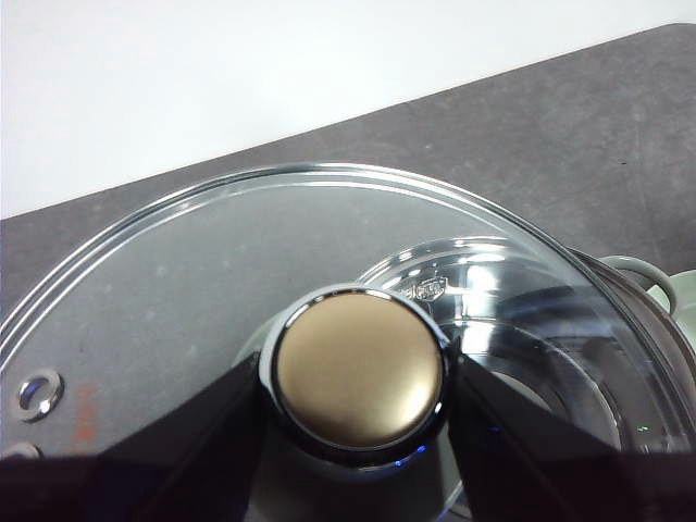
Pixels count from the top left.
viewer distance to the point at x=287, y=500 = 4.6 inches
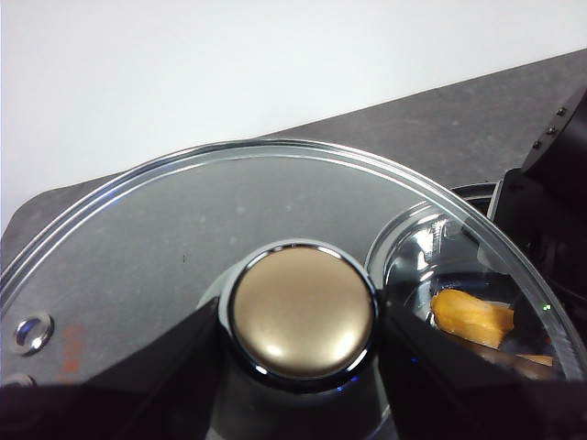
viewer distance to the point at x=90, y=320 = 6.2 inches
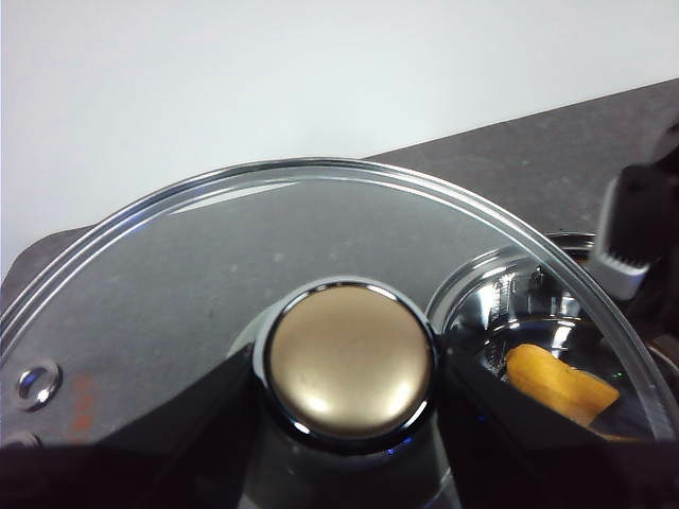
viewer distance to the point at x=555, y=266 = 7.4 inches
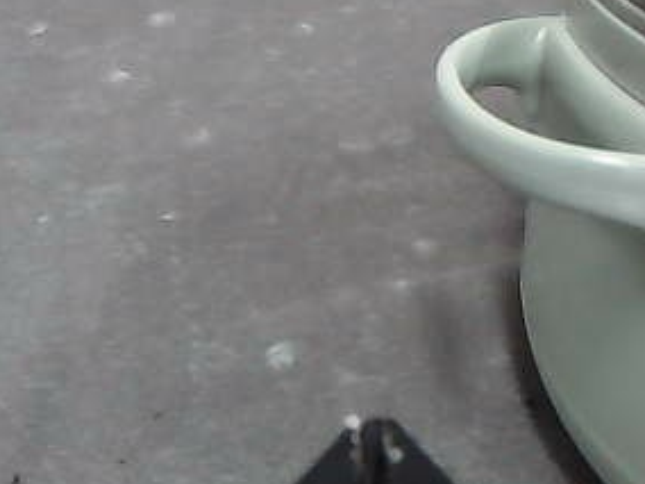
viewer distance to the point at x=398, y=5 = 22.3 inches
